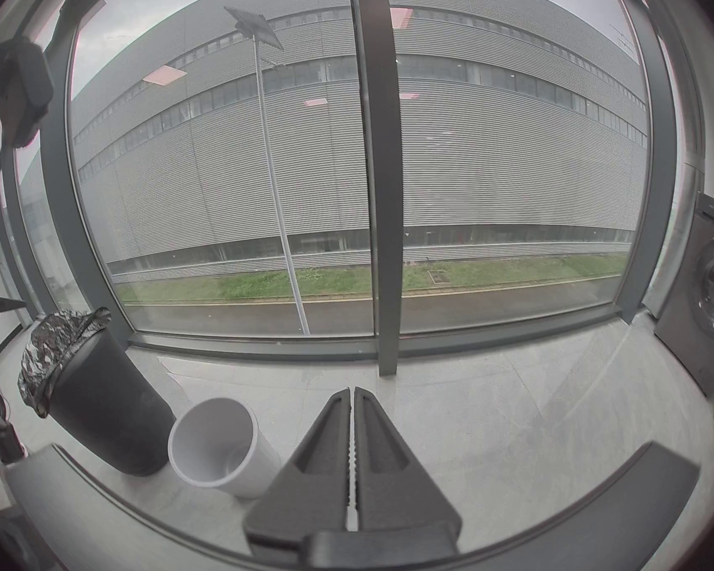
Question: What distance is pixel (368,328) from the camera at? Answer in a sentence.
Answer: The camera is 860 millimeters from pixel (368,328).

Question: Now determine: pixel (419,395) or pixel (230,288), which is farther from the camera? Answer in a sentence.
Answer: I think pixel (230,288).

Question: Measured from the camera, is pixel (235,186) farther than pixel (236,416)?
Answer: Yes

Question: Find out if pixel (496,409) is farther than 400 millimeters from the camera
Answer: Yes

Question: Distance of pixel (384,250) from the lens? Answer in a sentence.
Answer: That's 526 millimeters.

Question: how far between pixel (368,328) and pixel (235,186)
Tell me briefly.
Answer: 701 millimeters

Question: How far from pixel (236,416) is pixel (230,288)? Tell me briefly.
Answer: About 487 millimeters.

